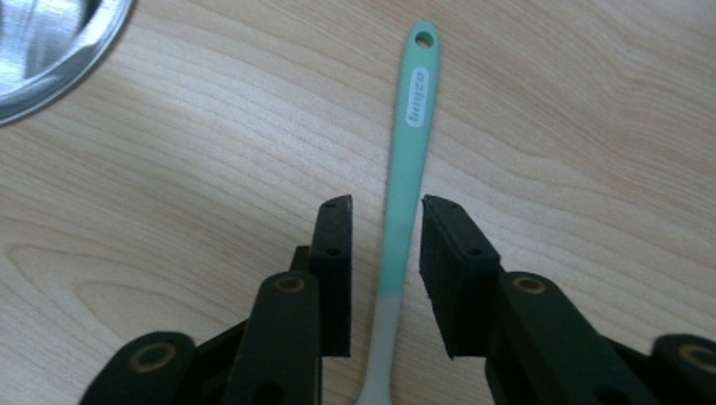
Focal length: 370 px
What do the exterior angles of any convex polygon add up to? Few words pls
360 degrees

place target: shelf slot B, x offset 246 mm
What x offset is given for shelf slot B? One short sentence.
The x offset for shelf slot B is 246 mm.

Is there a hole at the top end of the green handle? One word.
Yes

Say the depth of point (179, 232).
Approximately 14.0 cm

Estimate how far point (615, 93) lies from the point seen at (407, 161) in the physical scene.
Approximately 9.6 cm

camera to the wooden table seen at (211, 169) distance pls
Approximately 14.2 cm

what is distance between point (181, 43) and the wooden table seen at (211, 169)
Approximately 5.3 cm

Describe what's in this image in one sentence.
A black two-finger gripper is positioned around a long utensil with a mint-green handle on a light wood-grain surface, with part of a shiny metal object at the top left.

